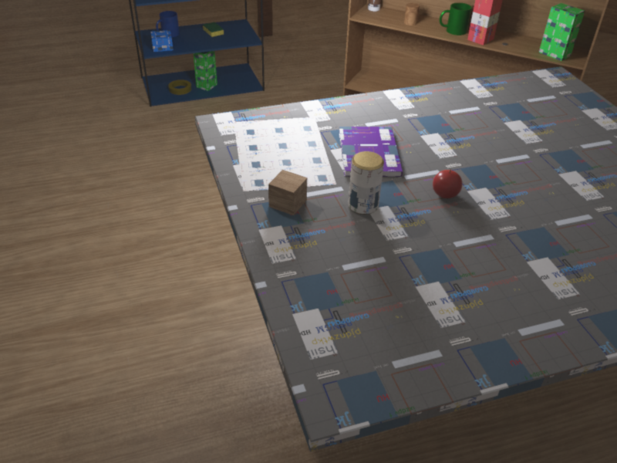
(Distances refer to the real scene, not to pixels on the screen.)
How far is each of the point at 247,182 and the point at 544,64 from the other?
147.8 cm

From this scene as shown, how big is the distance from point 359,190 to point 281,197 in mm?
162

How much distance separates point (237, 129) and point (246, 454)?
0.844 metres

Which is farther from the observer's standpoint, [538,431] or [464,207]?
[538,431]

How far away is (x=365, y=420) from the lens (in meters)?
0.959

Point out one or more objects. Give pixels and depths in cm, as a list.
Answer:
- can (365, 182): 128.0 cm
- book (372, 143): 152.6 cm

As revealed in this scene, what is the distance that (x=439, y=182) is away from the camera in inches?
53.41

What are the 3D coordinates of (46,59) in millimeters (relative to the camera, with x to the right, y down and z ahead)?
(-1398, -916, 3349)

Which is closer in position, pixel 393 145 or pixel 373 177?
pixel 373 177

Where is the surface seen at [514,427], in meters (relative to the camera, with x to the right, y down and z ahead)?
(0.565, 0.540, 1.725)

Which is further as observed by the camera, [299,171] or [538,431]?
[538,431]

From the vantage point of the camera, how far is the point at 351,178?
130.3 centimetres

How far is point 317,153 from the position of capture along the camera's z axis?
1.511 meters

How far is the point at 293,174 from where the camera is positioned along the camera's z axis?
1.339m

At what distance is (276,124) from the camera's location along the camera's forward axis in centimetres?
160.9

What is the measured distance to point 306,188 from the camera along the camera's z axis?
1.349 metres

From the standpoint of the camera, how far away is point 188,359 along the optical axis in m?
1.874

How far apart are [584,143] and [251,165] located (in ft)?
2.747
